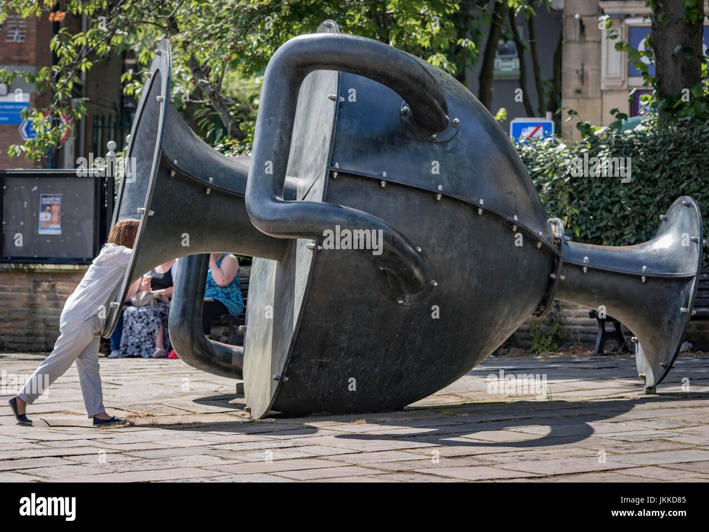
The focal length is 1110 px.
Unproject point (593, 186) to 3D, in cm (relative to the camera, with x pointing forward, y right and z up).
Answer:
(1275, 275, 91)

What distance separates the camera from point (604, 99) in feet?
85.7

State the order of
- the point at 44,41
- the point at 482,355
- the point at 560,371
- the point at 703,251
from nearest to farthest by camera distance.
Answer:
the point at 482,355
the point at 560,371
the point at 703,251
the point at 44,41

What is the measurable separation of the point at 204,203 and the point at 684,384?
4137mm

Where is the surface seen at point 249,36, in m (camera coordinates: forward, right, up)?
(13.30, -1.26, 2.75)

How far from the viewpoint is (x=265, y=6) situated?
43.3 feet

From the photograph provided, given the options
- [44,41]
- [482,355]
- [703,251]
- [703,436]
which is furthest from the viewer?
[44,41]

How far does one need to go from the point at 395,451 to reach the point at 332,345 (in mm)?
1189

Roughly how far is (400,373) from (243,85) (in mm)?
27388

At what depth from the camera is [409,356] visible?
676 centimetres

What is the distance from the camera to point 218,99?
15364 millimetres

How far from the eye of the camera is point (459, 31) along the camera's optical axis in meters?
21.8

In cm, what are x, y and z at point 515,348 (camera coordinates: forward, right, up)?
(1246, 181, -93)

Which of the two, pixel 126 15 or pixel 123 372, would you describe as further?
pixel 126 15

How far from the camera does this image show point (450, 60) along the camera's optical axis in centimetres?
2175

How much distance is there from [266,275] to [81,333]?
54.0 inches

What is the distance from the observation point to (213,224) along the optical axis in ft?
22.6

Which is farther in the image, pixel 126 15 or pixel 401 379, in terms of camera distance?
pixel 126 15

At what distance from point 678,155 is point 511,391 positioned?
16.2 ft

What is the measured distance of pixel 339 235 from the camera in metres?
5.85

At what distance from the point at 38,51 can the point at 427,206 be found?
19957 millimetres

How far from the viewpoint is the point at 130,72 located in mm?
14175
